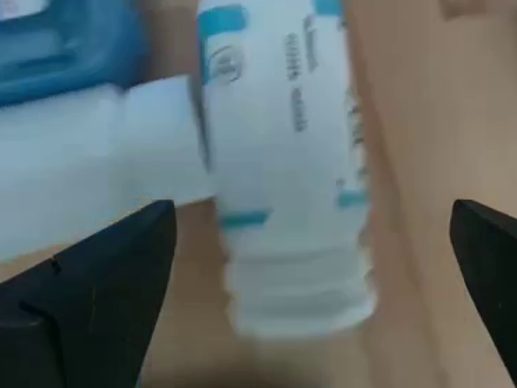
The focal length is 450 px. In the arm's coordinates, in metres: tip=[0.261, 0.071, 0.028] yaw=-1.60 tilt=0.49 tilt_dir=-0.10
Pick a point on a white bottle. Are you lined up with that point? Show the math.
White bottle: pixel (287, 157)
Going straight down, the gripper lands at: (327, 226)
Error right in the picture ≈ -0.009 m
Error up in the picture ≈ 0.016 m
Picture right, in the arm's axes = (cos(yaw), sin(yaw)) = (cos(-1.60), sin(-1.60)) = (-0.029, -1.000)
Picture up, in the arm's axes = (-sin(yaw), cos(yaw)) = (1.000, -0.029)
Move = error right × picture right + error up × picture up = -0.009 × (-0.029, -1.000) + 0.016 × (1.000, -0.029) = (0.016, 0.009) m
Goal = tip + move = (0.261, 0.071) + (0.016, 0.009) = (0.277, 0.080) m
Length of the move = √(0.016² + 0.009²) = 0.018 m
Lined up (within 0.02 m)? 0.018 < 0.02, so yes
